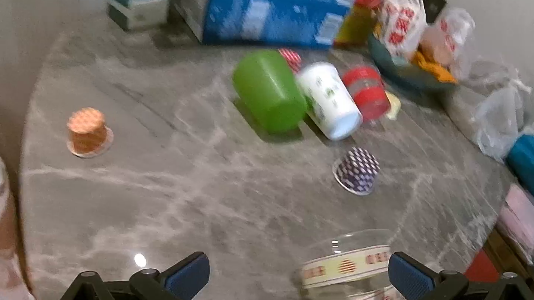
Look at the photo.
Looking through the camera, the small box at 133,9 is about 35.3 cm away.
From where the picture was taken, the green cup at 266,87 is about 28.2 cm away.
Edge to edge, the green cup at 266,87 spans 6.2 cm.
